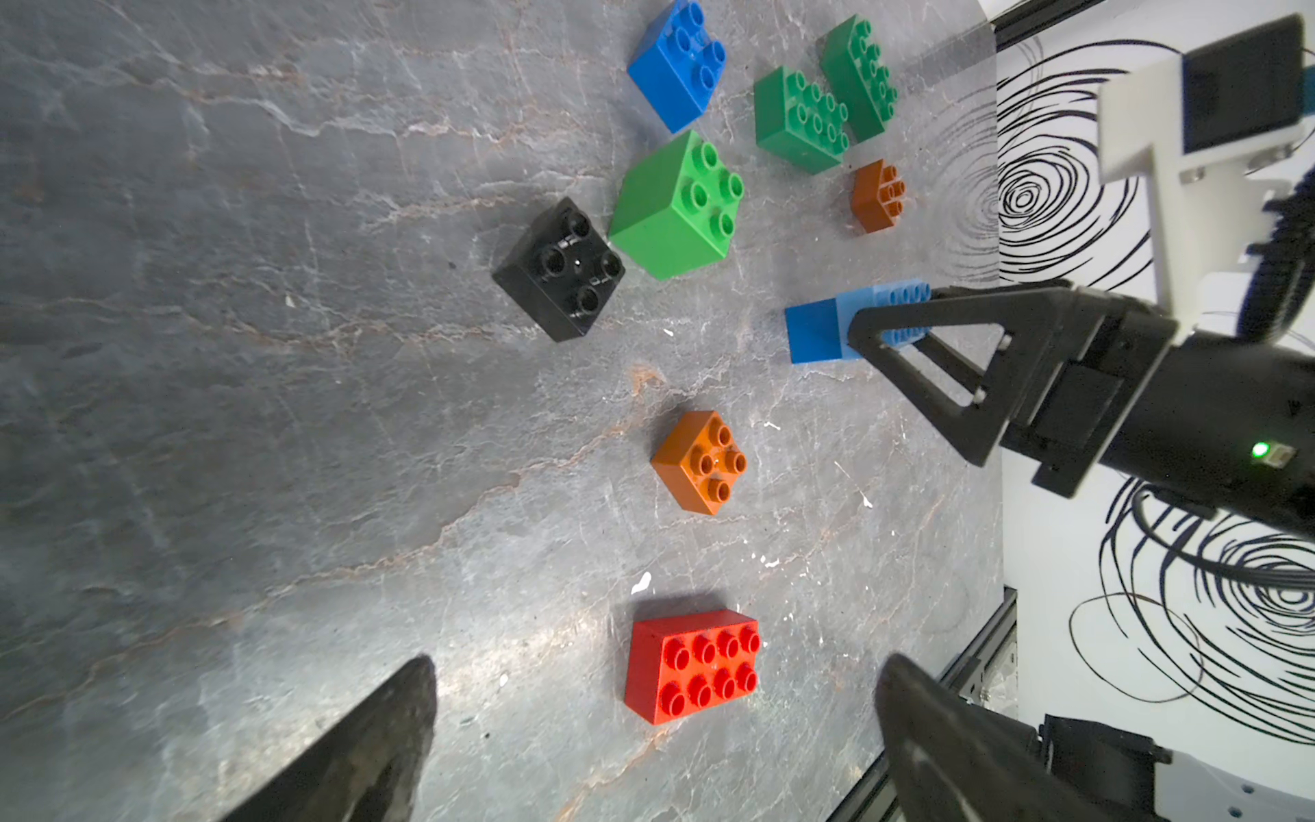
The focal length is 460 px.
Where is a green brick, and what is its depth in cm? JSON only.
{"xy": [678, 203], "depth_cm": 16.1}
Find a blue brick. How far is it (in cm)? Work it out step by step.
Location: (678, 64)
Edges: (642, 91), (713, 40)
Apparent size = √((713 - 642)² + (91 - 40)²) = 87 px
Actual size ≈ 3.8 cm
Depth = focal length × actual size / apparent size = 460 × 3.8 / 87 = 20.1 cm
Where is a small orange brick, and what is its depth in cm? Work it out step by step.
Location: (700, 464)
Edges: (676, 498), (728, 427)
Apparent size = √((728 - 676)² + (498 - 427)²) = 88 px
Actual size ≈ 3.8 cm
Depth = focal length × actual size / apparent size = 460 × 3.8 / 88 = 19.9 cm
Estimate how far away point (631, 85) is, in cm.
19.6
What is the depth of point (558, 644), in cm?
17.2
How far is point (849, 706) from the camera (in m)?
0.324
